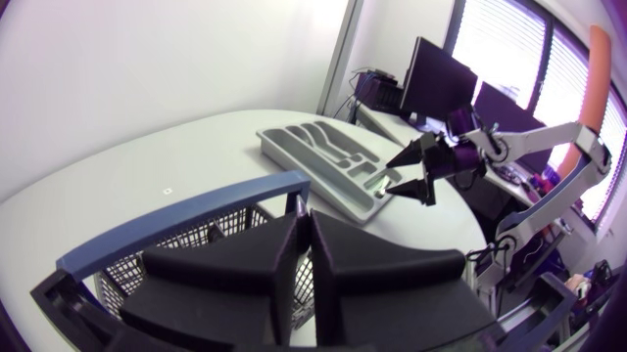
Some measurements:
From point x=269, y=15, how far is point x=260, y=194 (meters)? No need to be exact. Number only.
0.82
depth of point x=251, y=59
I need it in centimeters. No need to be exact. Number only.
77
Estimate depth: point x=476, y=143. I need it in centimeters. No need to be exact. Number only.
31
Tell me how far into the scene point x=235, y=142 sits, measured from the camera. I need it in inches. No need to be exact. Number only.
24
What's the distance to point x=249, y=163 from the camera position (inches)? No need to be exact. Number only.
21
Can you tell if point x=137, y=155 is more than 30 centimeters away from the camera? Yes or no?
yes
